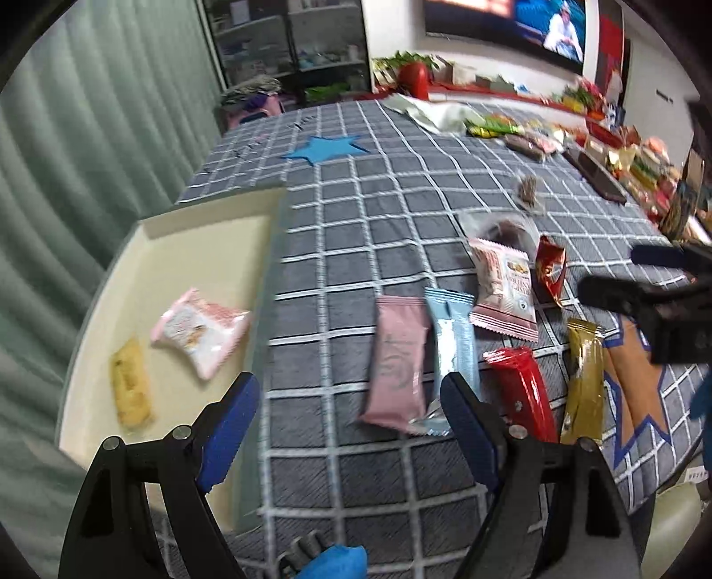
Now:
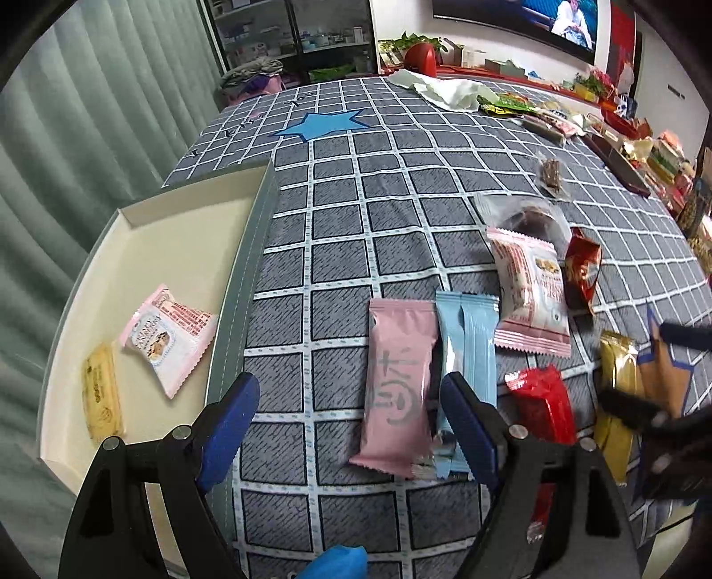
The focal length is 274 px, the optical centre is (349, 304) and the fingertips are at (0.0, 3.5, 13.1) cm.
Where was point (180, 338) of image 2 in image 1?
[213, 330]
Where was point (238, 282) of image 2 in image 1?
[265, 285]
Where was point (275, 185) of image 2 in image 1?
[288, 204]
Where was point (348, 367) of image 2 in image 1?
[359, 349]
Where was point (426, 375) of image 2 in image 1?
[421, 353]
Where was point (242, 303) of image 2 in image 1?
[267, 303]
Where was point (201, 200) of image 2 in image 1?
[219, 216]
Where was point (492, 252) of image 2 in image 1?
[472, 258]
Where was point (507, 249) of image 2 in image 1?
[483, 253]
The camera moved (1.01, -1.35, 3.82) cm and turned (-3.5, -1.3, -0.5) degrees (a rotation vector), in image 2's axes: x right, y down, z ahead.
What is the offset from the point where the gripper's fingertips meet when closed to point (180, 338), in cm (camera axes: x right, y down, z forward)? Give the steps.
In image 1: (213, 330)
Lens distortion: too large to triangulate
Depth: about 13.8 cm
Right of the camera: about -10.0 cm
Down from the camera: about 2.0 cm
From the fingertips = (right, down, depth) - fingertips = (-10.0, 2.0, 13.8) - (0.0, 3.5, 13.1) = (-10.0, -1.5, 0.7) cm
Would closing now pinch that exact spot? no
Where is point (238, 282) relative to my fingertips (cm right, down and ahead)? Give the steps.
In image 1: (265, 285)
Lens distortion: too large to triangulate
Depth: about 14.4 cm
Right of the camera: about -6.2 cm
Down from the camera: about -1.2 cm
From the fingertips = (right, down, depth) - fingertips = (-6.2, -1.2, 14.4) - (0.0, 3.5, 13.1) = (-6.2, -4.7, 1.3) cm
Would closing now pinch that exact spot? no
